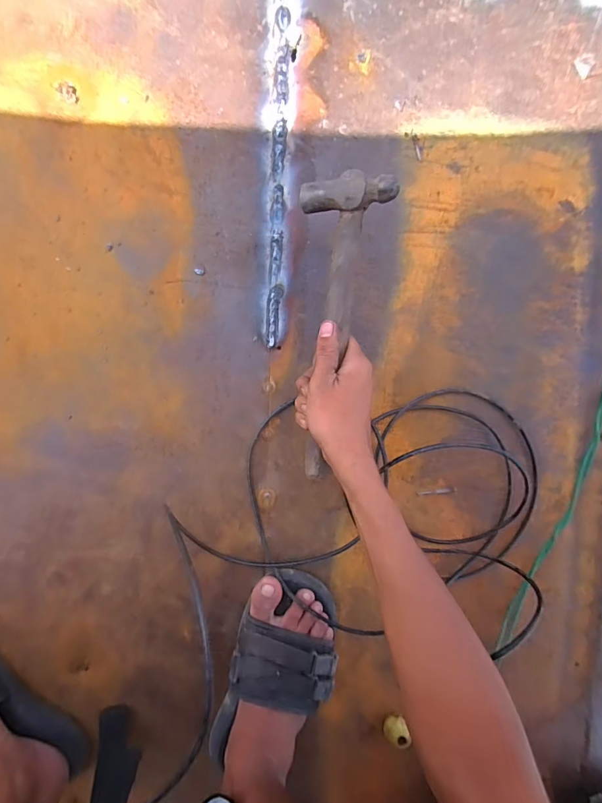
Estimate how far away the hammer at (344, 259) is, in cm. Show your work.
Edge pixels: (389, 174), (305, 472)
Physical size across the view ~ 29.9 cm
Apparent size = sqrt((389 - 305)**2 + (472 - 174)**2) = 310 px
Focal length ~ 400 px
Distance from the camera = focal length * physical size / apparent size = 400 * 29.9 / 310 = 38.6 cm
